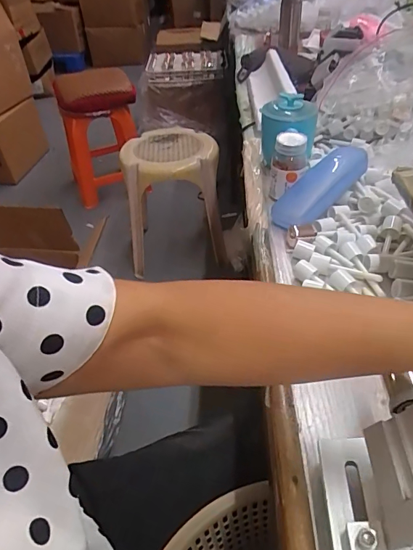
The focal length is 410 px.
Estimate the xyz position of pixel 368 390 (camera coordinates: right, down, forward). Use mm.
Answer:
(137, 97, 344)

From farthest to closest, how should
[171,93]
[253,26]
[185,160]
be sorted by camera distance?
[171,93], [253,26], [185,160]

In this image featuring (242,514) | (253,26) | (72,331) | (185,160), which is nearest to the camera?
(72,331)

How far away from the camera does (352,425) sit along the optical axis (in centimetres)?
32.4

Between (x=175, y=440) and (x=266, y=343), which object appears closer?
(x=266, y=343)

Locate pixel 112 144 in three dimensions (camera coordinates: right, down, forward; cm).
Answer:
(-50.4, -70.2, 223.3)

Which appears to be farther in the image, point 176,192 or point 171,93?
point 171,93

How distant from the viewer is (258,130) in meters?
0.86

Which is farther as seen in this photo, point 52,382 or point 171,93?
point 171,93

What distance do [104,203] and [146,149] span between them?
1.800 ft

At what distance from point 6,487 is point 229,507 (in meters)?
0.30

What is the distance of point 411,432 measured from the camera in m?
0.23

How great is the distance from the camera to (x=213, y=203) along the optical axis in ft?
5.04

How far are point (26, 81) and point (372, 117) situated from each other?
2082 millimetres

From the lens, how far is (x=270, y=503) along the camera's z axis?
444 millimetres

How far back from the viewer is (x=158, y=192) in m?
1.97

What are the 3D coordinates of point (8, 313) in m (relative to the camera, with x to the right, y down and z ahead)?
(-0.093, 0.018, 0.194)

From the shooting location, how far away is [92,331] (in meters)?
0.22

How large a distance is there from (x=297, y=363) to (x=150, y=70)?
279.7 centimetres

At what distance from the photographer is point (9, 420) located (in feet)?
0.61

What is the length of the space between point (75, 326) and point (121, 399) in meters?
0.52

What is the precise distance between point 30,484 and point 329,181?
1.451 feet

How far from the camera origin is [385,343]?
0.691 feet
